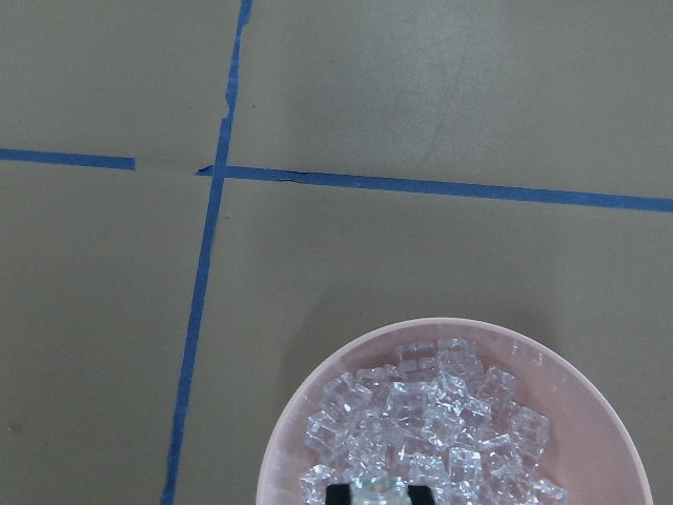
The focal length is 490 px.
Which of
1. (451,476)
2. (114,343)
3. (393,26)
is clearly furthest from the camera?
(393,26)

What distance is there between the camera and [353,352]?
0.921 ft

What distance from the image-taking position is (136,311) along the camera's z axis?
1.263 ft

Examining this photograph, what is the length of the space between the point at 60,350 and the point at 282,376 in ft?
0.59

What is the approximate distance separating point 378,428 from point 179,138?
10.96 inches

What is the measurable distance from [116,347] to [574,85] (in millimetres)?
417

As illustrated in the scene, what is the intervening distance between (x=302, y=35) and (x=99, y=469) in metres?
0.38

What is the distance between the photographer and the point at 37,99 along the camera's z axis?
42.4cm

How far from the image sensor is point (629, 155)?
0.37m

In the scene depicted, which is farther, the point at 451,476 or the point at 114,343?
the point at 114,343

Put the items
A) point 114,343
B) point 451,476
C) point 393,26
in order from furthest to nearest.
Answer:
point 393,26
point 114,343
point 451,476

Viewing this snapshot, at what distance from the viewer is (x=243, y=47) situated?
416 mm

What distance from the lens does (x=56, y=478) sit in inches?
14.50

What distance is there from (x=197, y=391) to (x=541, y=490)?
24.8 centimetres

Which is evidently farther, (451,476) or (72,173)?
(72,173)

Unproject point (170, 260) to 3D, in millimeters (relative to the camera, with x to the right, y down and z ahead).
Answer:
(-134, 8, 390)

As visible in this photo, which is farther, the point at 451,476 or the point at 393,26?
the point at 393,26

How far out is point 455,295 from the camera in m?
0.37

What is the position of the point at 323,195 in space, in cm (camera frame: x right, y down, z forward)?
(-1.2, -4.5, 38.8)

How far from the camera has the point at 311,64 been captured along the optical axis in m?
0.41

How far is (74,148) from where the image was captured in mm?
413

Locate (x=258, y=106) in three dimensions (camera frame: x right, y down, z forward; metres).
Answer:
(-0.066, -0.120, 0.406)

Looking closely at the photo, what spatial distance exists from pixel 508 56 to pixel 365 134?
0.434 ft
